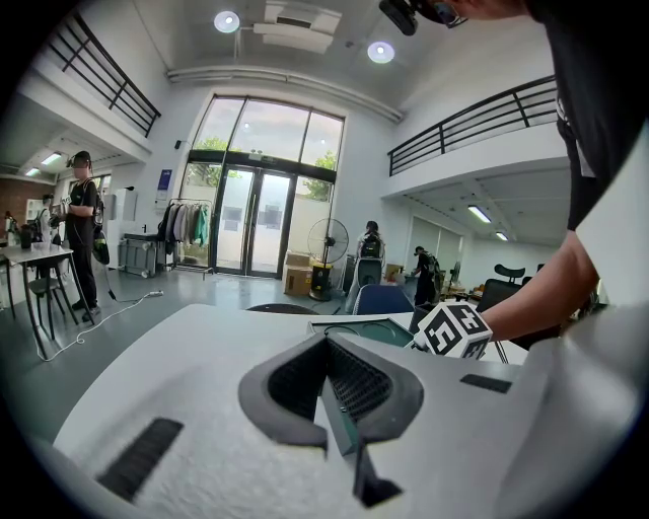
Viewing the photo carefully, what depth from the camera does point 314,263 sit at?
3.325 meters

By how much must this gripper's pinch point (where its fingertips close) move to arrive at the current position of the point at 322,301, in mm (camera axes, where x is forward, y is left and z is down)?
(2660, 38, 786)

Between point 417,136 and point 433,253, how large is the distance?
3905 millimetres

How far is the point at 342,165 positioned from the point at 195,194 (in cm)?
371.8

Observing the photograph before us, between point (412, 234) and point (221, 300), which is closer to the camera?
point (221, 300)

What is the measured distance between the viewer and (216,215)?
3101mm

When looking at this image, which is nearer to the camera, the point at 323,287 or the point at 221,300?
the point at 221,300

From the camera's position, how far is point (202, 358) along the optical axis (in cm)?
23.3

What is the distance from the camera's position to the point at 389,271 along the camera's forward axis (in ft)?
13.892

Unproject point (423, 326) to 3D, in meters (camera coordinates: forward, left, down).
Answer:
(0.207, -0.158, 0.113)

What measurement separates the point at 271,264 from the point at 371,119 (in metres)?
5.128

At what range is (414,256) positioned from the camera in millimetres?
4564

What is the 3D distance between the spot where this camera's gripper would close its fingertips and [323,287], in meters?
3.216

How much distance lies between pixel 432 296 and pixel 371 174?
12.155ft

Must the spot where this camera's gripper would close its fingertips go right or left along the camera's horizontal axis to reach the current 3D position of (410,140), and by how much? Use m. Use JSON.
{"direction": "right", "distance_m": 2.132}

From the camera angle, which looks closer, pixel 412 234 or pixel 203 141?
pixel 203 141

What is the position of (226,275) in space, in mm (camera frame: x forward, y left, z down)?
(3273, 2336, 448)

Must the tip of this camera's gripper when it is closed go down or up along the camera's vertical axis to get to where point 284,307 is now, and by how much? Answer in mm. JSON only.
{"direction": "down", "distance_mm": 218}

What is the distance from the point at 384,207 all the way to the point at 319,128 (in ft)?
9.481

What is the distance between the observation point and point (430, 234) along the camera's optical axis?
4711mm

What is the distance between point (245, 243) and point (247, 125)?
3.131 metres

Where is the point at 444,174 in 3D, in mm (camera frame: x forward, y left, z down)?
(2103, -2128, -1452)

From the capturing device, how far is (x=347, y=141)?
11.461 feet

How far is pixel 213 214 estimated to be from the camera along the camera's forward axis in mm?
3048

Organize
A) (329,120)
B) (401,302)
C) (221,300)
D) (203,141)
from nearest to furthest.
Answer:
(401,302) < (221,300) < (203,141) < (329,120)

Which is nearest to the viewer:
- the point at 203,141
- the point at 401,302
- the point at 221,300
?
the point at 401,302

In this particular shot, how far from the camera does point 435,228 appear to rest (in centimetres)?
476.1
